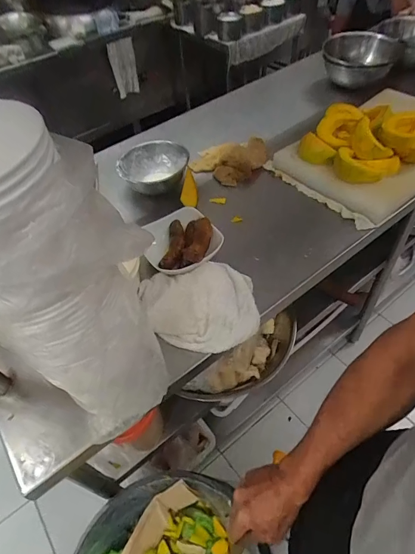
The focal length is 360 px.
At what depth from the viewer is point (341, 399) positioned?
46.1 centimetres

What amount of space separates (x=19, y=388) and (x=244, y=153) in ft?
2.212

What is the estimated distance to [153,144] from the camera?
2.816ft

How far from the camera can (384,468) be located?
35.4 centimetres

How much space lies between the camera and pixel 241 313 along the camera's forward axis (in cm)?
61.6

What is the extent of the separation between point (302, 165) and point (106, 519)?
0.859 meters

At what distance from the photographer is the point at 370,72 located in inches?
39.40

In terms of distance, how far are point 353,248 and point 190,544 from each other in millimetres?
681

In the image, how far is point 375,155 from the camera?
0.777m

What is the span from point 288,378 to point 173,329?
2.798ft

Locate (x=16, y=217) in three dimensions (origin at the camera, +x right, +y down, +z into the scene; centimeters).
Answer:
(-13.7, -4.3, 25.7)

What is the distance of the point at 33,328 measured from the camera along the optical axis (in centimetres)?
34.2

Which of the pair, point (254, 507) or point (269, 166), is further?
point (269, 166)

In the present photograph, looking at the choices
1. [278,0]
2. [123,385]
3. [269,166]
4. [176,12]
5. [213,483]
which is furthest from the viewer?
[176,12]

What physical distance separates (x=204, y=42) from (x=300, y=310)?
1.191 metres

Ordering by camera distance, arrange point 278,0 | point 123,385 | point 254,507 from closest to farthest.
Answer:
1. point 123,385
2. point 254,507
3. point 278,0

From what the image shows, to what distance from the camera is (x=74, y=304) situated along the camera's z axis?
1.135ft

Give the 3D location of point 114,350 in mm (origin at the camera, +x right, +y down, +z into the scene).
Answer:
(-106, 83, 407)

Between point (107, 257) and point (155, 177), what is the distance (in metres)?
0.597

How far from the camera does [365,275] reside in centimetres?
105.2

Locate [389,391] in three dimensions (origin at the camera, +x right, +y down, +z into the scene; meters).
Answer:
(0.212, 0.133, 0.420)

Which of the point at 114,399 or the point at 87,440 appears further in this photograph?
the point at 87,440

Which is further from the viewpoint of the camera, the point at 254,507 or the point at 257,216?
the point at 257,216
